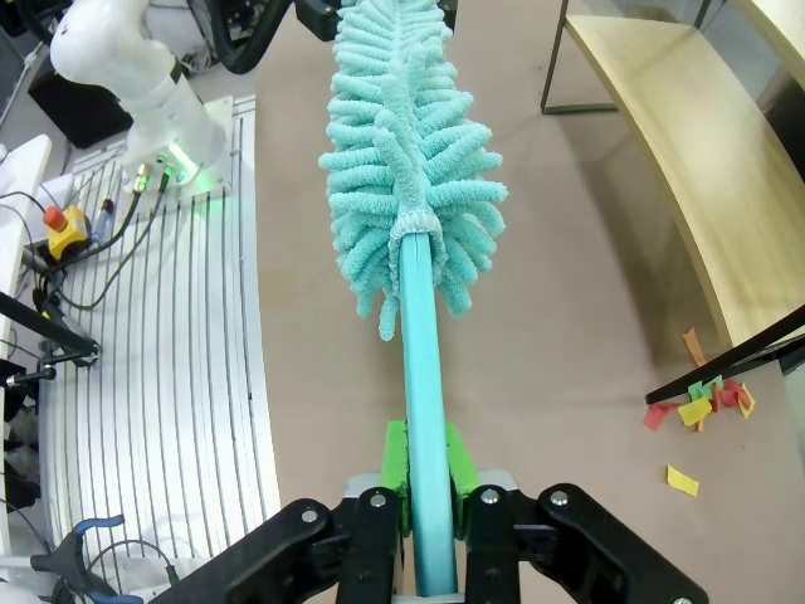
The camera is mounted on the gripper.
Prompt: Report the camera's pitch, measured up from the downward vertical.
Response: 22°

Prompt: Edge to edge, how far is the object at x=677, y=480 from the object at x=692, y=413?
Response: 0.05 m

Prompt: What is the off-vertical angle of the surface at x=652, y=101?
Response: 89°

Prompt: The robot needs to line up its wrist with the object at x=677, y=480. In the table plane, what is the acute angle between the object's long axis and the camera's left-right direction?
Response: 33°

